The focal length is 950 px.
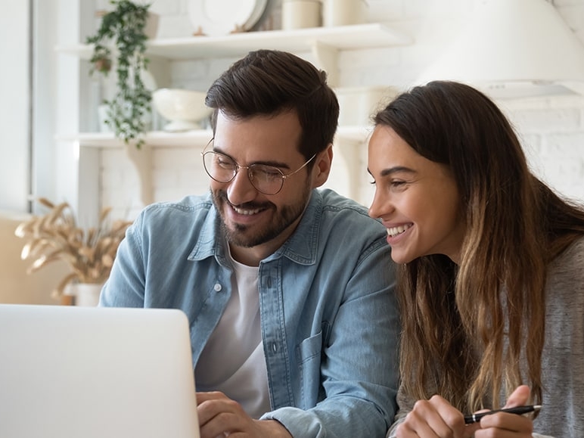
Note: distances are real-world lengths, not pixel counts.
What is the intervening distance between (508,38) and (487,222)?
127 centimetres

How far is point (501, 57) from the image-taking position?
251cm

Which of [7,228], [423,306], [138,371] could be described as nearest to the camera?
[138,371]

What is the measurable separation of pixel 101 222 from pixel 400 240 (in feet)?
6.23

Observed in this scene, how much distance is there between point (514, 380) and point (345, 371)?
0.28m

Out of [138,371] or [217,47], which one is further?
[217,47]

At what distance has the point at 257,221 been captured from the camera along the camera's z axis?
5.37 ft

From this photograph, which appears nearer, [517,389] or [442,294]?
[517,389]

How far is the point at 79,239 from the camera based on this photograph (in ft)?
10.2

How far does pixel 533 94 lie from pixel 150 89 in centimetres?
132

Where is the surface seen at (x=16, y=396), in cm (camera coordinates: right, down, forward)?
(-33, 21, 115)

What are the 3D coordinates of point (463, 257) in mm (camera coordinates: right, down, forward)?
(253, 57, 1406)

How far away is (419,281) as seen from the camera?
5.04ft

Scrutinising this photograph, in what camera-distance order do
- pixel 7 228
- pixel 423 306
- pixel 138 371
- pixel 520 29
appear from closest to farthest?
pixel 138 371
pixel 423 306
pixel 520 29
pixel 7 228

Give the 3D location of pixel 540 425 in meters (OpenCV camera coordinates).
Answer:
(0.36, 0.30, 1.39)

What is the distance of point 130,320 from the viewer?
1.06 meters

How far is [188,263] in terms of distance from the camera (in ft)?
5.66

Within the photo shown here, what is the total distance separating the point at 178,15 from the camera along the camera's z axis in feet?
11.3

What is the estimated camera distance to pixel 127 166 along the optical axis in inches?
138

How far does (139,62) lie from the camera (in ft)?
10.6

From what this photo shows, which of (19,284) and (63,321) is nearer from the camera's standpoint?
(63,321)

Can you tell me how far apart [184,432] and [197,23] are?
237cm

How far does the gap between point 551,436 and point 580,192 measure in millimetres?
1659
